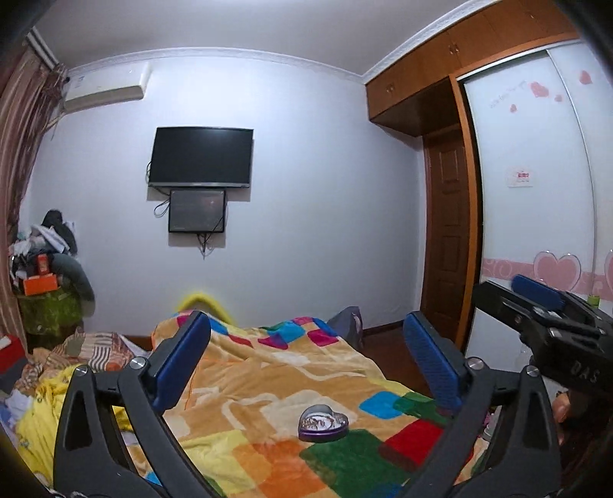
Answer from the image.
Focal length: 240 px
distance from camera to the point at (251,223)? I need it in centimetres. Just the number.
164.9
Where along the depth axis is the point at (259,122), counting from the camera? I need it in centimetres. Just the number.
161.1
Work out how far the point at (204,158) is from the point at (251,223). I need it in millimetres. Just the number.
580
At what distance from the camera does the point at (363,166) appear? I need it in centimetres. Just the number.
196.8
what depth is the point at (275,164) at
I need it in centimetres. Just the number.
168.2
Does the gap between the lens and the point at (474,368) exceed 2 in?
yes
